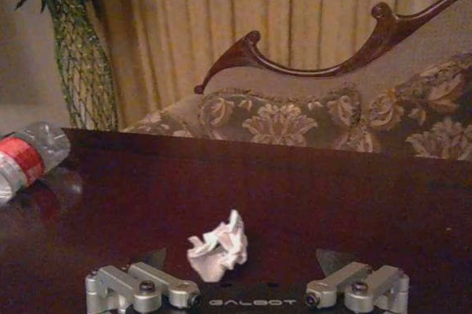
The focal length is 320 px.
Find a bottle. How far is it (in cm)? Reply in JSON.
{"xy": [12, 163], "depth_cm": 37.3}
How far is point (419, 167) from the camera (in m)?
0.36
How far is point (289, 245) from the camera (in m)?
0.26
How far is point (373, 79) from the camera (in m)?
1.36
